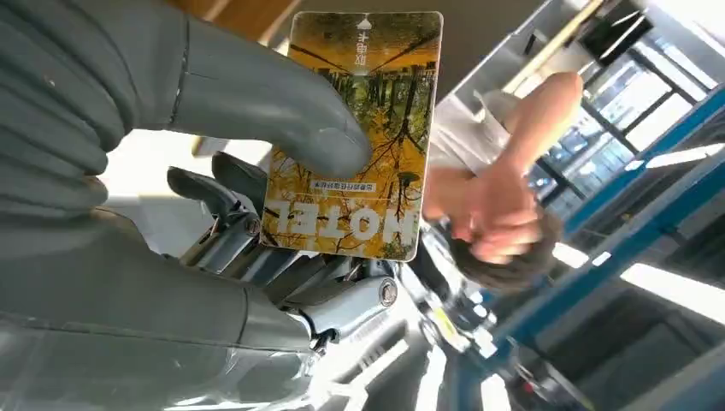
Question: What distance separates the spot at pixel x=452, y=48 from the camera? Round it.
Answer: Around 30 centimeters

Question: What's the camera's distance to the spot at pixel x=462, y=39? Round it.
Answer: Around 30 centimeters

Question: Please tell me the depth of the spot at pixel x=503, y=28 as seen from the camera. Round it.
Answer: Around 29 centimeters

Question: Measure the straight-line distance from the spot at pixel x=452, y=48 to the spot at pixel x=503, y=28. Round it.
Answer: Around 4 centimeters

